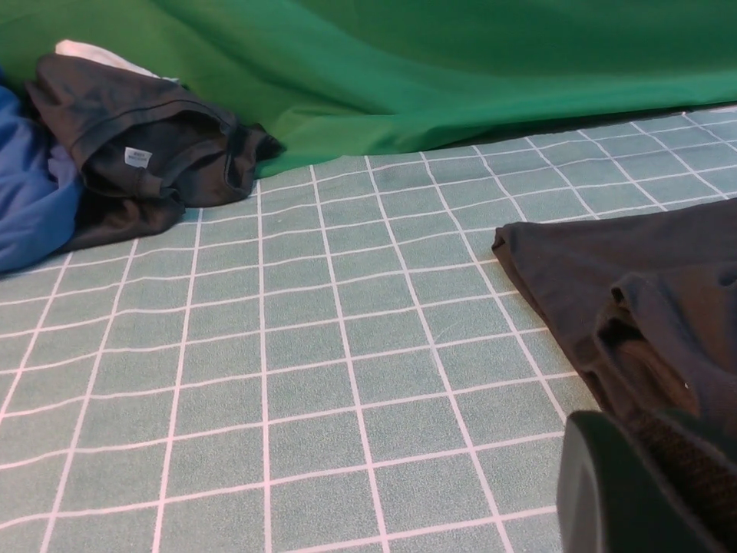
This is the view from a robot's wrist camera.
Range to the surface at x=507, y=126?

Approx. 24.5 in

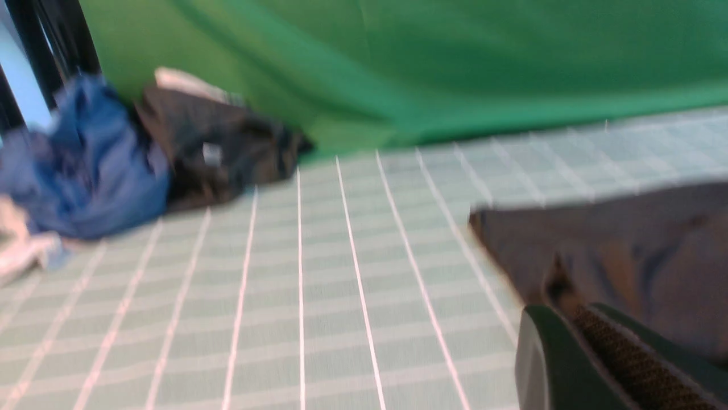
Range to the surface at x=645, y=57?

Approx. 24.5 in

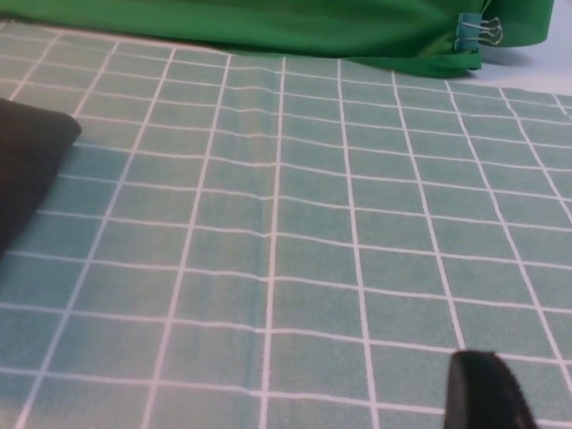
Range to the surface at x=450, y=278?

Approx. 15.8 in

